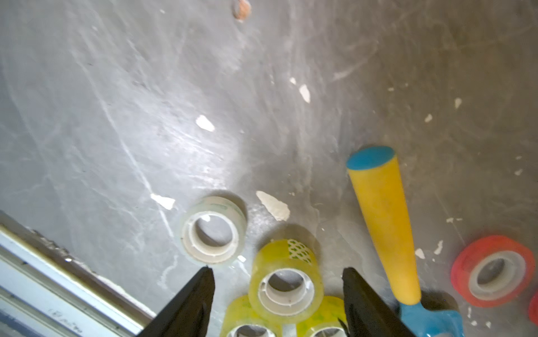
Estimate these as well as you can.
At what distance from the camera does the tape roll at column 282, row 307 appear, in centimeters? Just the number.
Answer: 13
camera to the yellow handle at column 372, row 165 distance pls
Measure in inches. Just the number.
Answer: 4
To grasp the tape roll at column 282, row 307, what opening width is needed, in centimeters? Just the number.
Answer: 5
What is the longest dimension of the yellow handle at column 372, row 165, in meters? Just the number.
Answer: 0.10
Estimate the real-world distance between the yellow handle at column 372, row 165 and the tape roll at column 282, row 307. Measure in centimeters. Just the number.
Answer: 11
